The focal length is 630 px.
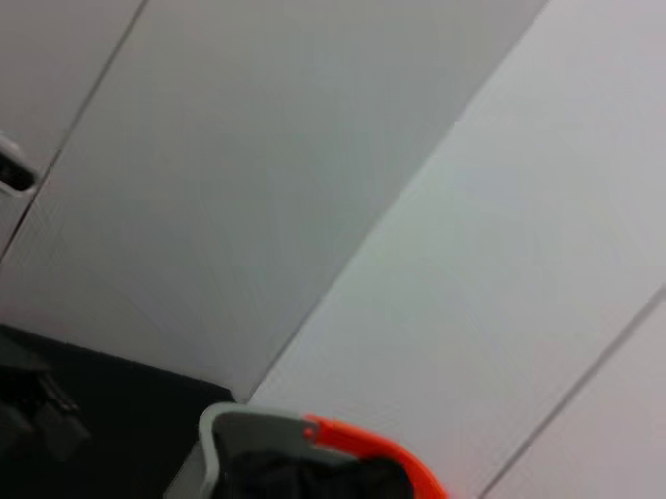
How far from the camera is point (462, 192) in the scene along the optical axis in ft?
2.481

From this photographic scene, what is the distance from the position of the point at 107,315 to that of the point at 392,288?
35.2 centimetres

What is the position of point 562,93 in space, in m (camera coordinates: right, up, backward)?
(0.245, 0.175, -0.701)

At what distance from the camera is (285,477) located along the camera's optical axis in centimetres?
50.6

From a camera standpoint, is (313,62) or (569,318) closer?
(569,318)

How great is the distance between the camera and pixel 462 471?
60.6 centimetres

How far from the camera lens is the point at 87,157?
2.201 ft

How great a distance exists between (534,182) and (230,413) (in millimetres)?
406

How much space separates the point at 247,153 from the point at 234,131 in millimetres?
31

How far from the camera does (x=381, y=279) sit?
0.807 m

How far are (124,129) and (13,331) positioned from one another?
0.866 feet

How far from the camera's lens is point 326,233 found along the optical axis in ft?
2.720

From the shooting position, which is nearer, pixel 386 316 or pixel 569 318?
pixel 569 318

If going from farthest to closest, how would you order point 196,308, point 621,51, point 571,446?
point 196,308 → point 621,51 → point 571,446

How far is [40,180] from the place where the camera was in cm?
66.5

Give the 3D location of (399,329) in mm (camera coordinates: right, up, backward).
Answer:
(70, -92, -745)

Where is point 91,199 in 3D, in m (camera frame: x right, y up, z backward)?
(-0.273, 0.057, -0.695)

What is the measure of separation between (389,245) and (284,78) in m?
0.254

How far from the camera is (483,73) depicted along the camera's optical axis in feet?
2.575

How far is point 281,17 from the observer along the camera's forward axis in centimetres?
66.3

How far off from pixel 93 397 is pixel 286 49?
440mm

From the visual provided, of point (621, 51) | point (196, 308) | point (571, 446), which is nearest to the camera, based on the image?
point (571, 446)

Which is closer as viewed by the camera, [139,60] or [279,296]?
[139,60]
